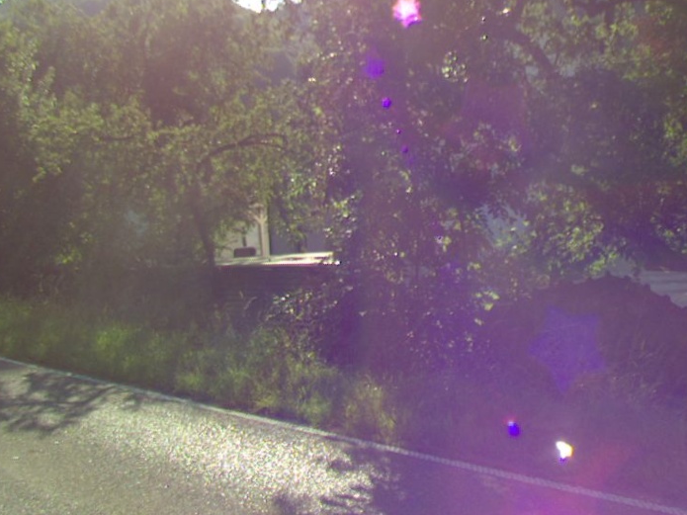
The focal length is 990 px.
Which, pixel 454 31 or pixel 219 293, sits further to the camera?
pixel 219 293

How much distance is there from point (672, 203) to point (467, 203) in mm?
2941

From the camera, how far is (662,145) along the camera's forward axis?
929 centimetres

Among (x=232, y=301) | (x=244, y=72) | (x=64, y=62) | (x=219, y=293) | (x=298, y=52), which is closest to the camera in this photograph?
(x=298, y=52)

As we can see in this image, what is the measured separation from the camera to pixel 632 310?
8.41m

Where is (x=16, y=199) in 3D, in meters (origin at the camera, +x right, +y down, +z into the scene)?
(-5.61, -1.00, 17.47)

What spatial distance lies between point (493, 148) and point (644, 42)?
253 inches

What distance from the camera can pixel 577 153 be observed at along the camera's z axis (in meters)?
7.98

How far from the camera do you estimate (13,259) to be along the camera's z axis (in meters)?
16.2

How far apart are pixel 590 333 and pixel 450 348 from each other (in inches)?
51.1

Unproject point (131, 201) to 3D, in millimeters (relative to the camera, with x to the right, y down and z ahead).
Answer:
(-2369, -629, 11376)

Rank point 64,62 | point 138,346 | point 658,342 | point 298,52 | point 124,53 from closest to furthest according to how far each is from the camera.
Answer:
point 658,342 < point 138,346 < point 298,52 < point 124,53 < point 64,62

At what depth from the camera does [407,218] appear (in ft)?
31.7

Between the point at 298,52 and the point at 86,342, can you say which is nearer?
the point at 86,342

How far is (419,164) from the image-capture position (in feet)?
27.6

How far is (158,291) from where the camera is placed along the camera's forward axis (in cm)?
1310

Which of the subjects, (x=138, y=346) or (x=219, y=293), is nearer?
(x=138, y=346)

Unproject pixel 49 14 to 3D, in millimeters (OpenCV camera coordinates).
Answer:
(-6802, -5549, 23261)

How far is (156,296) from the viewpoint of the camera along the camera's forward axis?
14.6m

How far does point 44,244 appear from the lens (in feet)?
51.3

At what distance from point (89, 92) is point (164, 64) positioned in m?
2.78

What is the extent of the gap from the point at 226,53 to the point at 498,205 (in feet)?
46.6

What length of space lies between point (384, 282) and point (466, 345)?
123 centimetres
